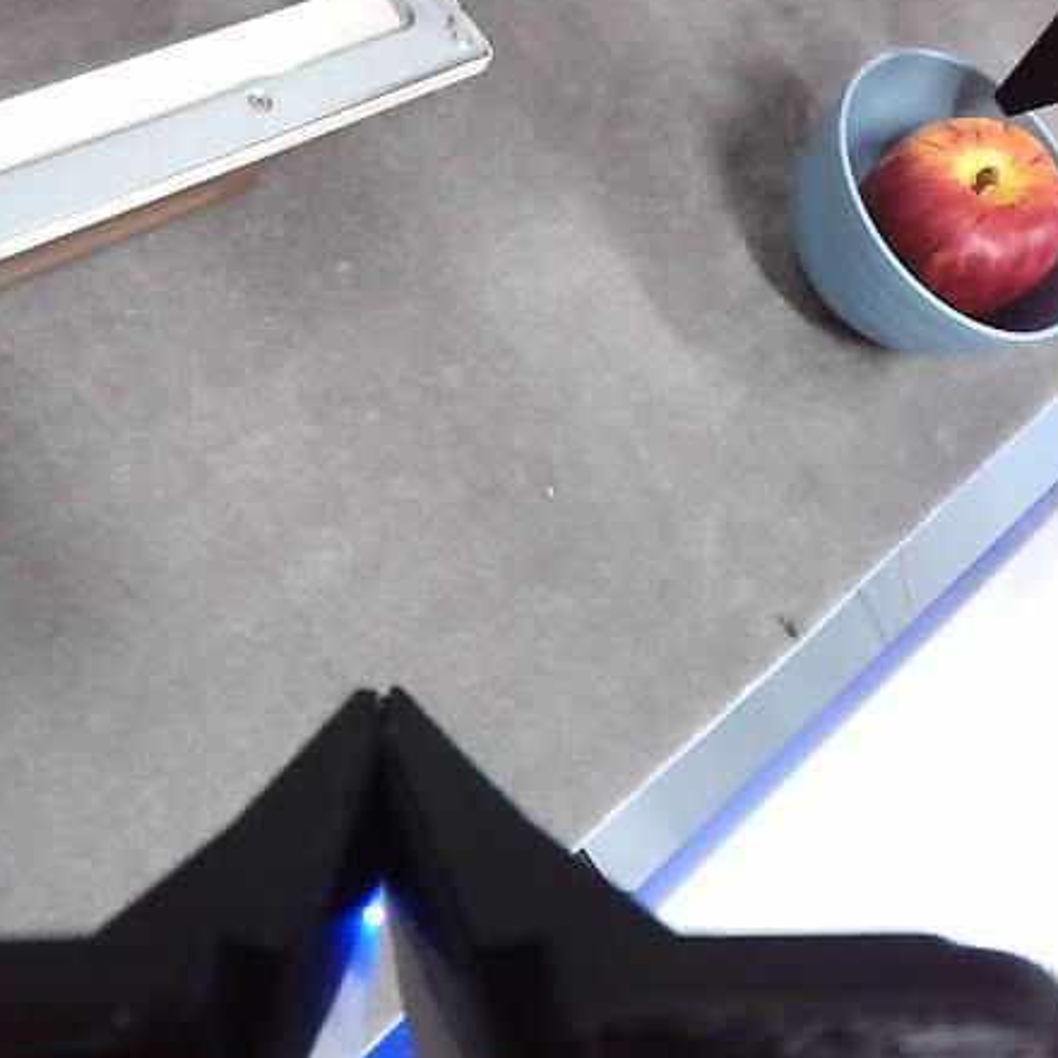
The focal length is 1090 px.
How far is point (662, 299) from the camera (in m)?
0.412
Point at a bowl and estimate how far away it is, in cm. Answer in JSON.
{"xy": [852, 263], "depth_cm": 39.8}
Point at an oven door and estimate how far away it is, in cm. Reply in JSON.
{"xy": [70, 131], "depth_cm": 29.9}
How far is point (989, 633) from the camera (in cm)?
41.8
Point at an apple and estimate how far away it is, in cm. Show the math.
Position in the image: (965, 212)
Endpoints: (907, 138), (1046, 277)
Apparent span = √((1046 − 907)² + (277 − 138)²) = 197 px
Actual span ≈ 7.2 cm
Distance from the camera = focal length × actual span / apparent span = 1090 × 7.2 / 197 = 39.8 cm
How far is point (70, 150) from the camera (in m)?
0.297
